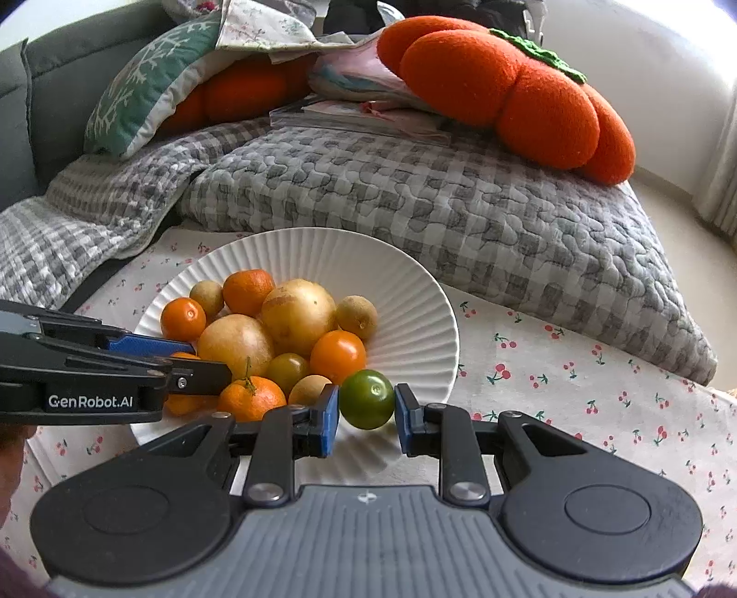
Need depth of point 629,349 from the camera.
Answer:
The range from the camera to point 629,349 is 8.8in.
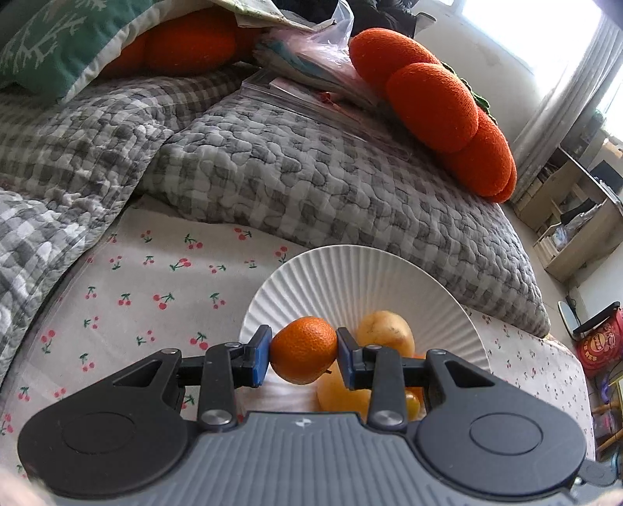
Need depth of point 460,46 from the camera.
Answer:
The range from the camera to point 460,46 is 53.4in.
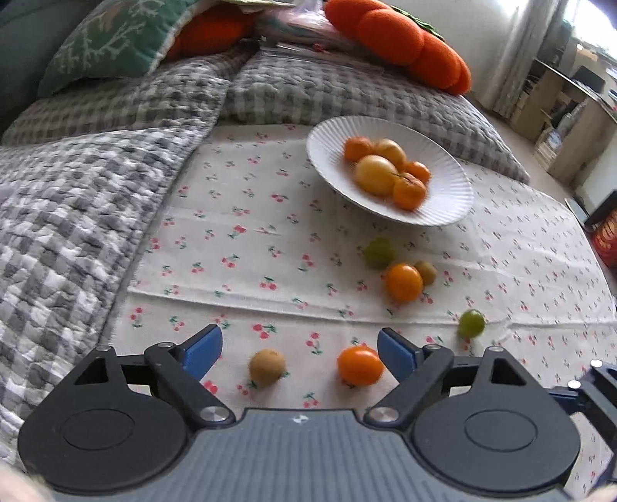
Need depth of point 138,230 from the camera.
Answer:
The range from the camera to point 138,230 is 9.4in.
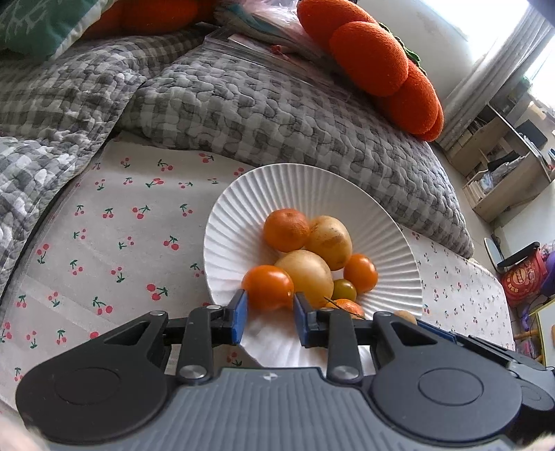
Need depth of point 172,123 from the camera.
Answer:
The range from the camera to point 172,123 is 9.5in.
